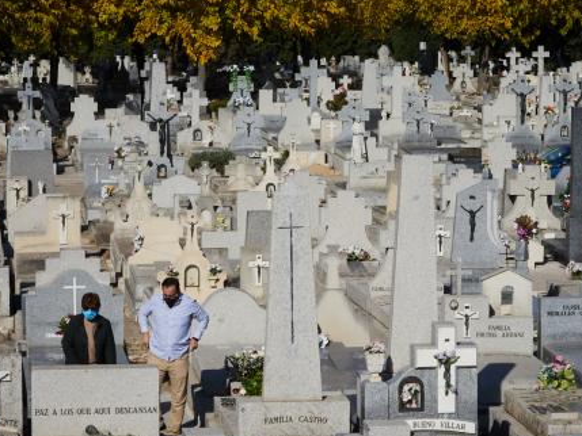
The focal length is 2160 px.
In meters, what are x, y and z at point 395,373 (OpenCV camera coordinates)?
(0.83, 1.24, 17.21)

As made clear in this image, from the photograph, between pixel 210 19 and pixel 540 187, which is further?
pixel 210 19

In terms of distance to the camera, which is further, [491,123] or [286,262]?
[491,123]

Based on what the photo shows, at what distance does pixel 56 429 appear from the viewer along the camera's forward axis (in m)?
16.4

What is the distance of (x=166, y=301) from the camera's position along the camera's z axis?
55.6 ft

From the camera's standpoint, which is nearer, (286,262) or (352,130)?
(286,262)

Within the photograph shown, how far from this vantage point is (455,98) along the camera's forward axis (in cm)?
5720

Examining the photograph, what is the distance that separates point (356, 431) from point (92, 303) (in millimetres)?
2479

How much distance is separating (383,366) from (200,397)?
192cm

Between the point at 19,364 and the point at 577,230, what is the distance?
11.2 meters

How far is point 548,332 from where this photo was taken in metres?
20.8

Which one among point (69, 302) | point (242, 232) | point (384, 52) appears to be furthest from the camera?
point (384, 52)

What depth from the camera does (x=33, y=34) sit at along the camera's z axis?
1981 inches

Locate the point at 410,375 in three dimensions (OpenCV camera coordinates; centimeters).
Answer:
(94, 125, 1700)

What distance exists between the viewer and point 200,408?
719 inches

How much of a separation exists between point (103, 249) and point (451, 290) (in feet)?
22.7

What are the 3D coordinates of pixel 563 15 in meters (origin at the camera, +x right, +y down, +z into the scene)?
(8.10, -6.02, 64.15)

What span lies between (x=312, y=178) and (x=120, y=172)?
617 centimetres

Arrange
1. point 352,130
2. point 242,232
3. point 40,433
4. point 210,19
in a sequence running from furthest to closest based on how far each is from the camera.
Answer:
1. point 210,19
2. point 352,130
3. point 242,232
4. point 40,433

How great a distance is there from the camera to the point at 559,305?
2080 cm

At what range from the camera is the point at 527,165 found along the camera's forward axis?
102ft

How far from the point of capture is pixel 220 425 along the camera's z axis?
1740 cm

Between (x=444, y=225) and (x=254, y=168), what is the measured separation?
25.8ft
